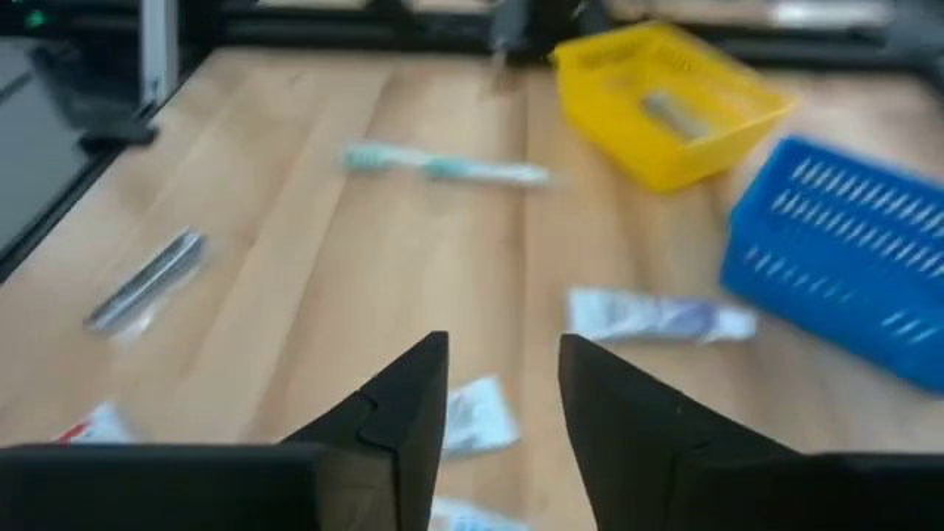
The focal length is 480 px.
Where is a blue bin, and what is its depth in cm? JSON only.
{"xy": [857, 216], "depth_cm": 31.1}
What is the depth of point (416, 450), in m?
0.068
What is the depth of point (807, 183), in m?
0.320
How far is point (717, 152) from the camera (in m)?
0.337
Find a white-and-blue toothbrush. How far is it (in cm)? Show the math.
Position in the image: (369, 155)
Edge pixels: (346, 154), (547, 175)
Apparent span = sqrt((547 - 346)^2 + (175 - 154)^2) = 202 px
Real span ≈ 15.5 cm
Distance = focal length * real span / apparent span = 480 * 15.5 / 202 = 36.8 cm
